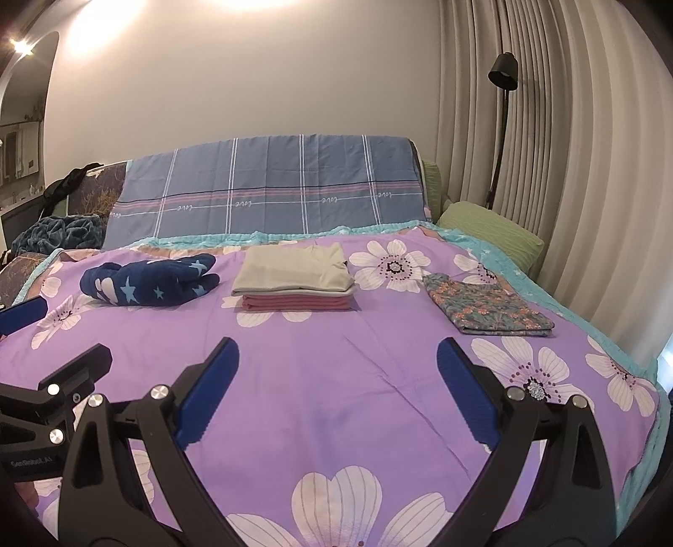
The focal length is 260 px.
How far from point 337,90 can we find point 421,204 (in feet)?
2.512

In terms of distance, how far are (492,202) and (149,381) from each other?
1.412 meters

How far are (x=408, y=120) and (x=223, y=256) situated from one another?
1.272m

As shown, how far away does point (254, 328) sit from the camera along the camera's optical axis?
39.3 cm

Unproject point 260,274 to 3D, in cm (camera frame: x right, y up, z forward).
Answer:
(-14.6, -1.3, 48.4)

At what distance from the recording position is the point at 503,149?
94.2 centimetres

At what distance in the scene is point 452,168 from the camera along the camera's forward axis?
1348 millimetres

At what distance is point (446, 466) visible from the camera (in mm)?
195

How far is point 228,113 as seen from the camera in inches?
41.86

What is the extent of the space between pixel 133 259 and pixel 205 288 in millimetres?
399

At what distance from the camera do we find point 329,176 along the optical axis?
1119mm

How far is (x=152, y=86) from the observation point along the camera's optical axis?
867 mm

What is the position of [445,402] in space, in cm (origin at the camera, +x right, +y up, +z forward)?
(13.1, -16.4, 26.4)

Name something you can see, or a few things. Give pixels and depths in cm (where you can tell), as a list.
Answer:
- green pillow (490,229): 91.2 cm
- black floor lamp (503,76): 63.9 cm
- folded floral garment (488,309): 45.0 cm
- dark teal blanket (59,232)
- purple flowered bedspread (337,370): 32.4 cm

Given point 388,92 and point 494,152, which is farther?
point 388,92

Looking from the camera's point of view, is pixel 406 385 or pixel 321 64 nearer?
pixel 406 385

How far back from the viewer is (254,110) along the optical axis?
1.096 metres

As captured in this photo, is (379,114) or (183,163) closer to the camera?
(183,163)
